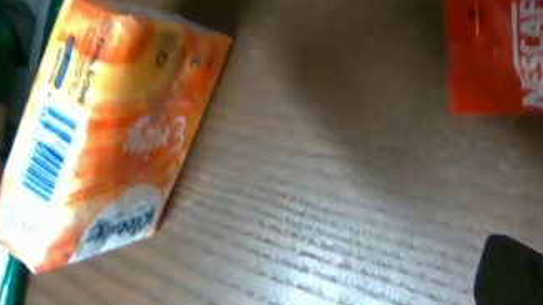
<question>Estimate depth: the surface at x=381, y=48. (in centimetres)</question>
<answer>15.2 cm</answer>
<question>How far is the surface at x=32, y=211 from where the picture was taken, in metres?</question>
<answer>0.139 m</answer>
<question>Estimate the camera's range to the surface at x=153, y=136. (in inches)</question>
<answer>6.0 in</answer>
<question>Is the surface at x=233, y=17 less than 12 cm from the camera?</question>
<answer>No</answer>
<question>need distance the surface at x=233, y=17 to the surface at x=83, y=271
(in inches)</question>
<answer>4.4 in</answer>
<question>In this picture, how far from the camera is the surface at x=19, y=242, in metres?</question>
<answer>0.142 m</answer>
